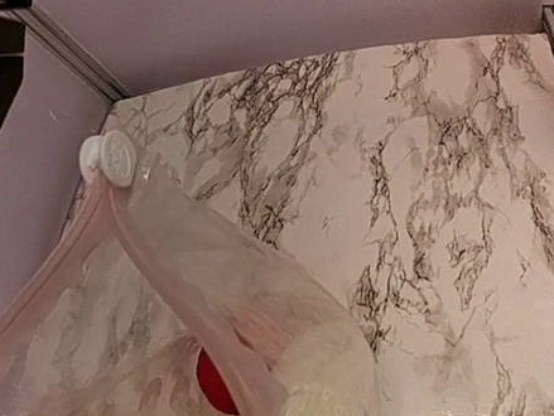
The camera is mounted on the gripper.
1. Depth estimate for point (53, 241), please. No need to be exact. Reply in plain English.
The image puts point (53, 241) at a depth of 64 cm.
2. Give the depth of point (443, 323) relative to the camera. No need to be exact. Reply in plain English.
From the viewpoint of this photo, point (443, 323) is 34 cm away.
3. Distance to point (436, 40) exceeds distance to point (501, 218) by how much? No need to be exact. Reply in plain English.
Behind point (501, 218), at a greater camera distance, sits point (436, 40), by 13 cm.
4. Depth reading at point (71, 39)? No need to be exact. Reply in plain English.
The distance from the camera to point (71, 39) comes out to 64 cm.
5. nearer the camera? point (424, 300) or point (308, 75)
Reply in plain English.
Looking at point (424, 300) and point (308, 75), what sits nearer the lens is point (424, 300).
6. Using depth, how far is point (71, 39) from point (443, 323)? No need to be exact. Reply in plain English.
Point (71, 39) and point (443, 323) are 70 cm apart.
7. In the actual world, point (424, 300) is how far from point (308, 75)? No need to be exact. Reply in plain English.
The segment joining point (424, 300) and point (308, 75) has a length of 33 cm.
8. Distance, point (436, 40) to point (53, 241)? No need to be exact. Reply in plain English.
The straight-line distance between point (436, 40) and point (53, 241) is 65 cm.
